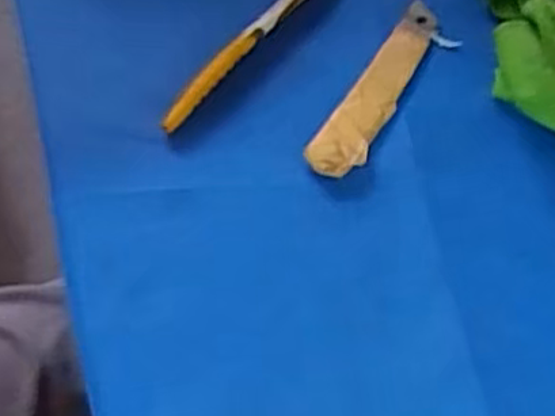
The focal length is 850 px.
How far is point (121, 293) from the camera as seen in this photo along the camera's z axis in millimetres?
370

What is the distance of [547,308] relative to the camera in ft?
1.17

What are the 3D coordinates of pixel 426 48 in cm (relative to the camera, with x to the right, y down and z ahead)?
(7.4, -7.9, 41.7)

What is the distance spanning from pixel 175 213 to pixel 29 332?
5.57 inches

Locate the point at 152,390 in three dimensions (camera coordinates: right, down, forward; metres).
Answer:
(-0.051, 0.075, 0.351)

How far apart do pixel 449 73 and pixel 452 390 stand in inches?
6.12

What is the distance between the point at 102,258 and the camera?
14.77 inches

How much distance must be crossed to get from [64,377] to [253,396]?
15.5 centimetres

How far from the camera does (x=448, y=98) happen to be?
1.326 feet

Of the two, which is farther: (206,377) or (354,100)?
(354,100)

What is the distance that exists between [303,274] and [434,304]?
0.191ft

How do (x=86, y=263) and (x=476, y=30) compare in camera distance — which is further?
(x=476, y=30)

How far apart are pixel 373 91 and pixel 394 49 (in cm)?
2.7

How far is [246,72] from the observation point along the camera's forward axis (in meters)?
0.41

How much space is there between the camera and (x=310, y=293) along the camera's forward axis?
368 millimetres

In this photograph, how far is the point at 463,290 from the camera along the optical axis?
0.36 meters

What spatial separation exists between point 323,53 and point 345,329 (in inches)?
5.49

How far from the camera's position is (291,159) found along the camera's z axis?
38.9 centimetres

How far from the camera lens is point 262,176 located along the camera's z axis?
38.8cm

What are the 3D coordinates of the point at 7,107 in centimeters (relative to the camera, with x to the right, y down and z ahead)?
(-38.1, -14.2, 122.4)

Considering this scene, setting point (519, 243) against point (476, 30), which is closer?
point (519, 243)
